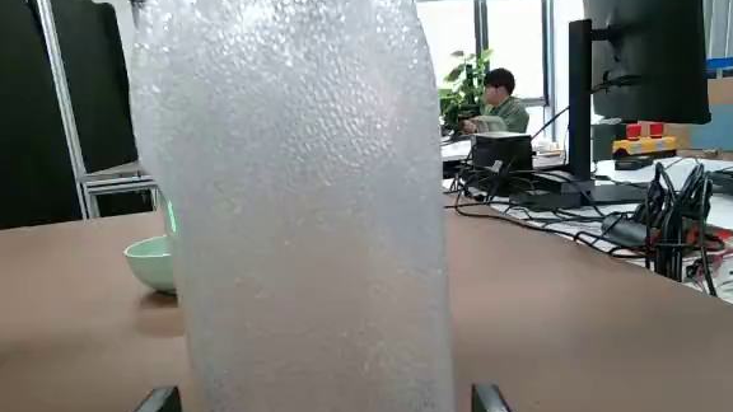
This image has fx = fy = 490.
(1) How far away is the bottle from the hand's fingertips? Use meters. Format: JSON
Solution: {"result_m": 0.063}
